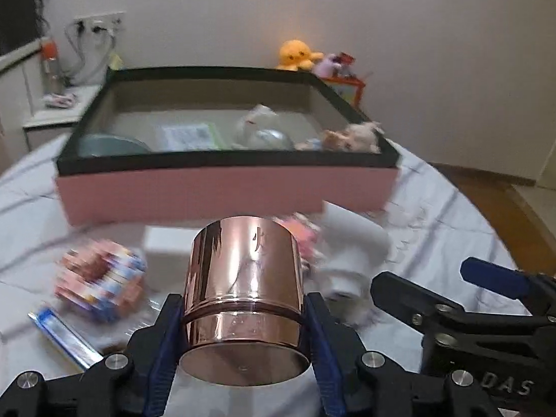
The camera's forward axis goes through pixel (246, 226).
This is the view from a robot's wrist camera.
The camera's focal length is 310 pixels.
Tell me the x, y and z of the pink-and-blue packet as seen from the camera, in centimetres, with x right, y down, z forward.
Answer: (-7.9, 3.4, 16.4)
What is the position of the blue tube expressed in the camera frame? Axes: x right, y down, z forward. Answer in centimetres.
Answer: (-9.1, 6.0, 13.7)
